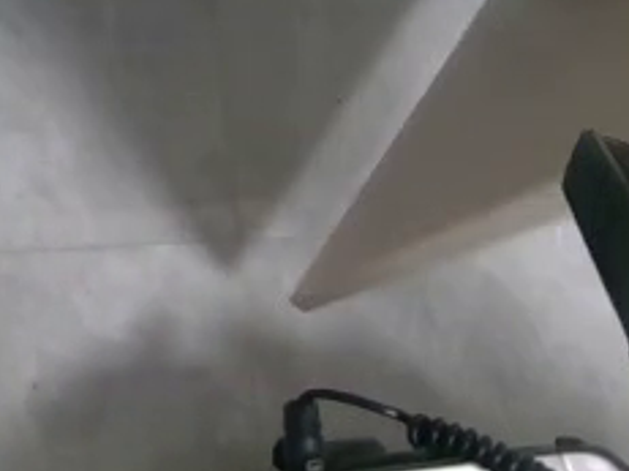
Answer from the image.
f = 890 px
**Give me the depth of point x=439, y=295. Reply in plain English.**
Around 84.6 cm.

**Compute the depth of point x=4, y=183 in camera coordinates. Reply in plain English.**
Maybe 73.8 cm.

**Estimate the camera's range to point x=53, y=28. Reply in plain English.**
The depth is 76.3 cm.

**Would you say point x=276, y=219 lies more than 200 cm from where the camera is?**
No

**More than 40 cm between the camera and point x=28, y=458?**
Yes

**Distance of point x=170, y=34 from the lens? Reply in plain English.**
Close to 79.7 cm.

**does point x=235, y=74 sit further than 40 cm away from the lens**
Yes

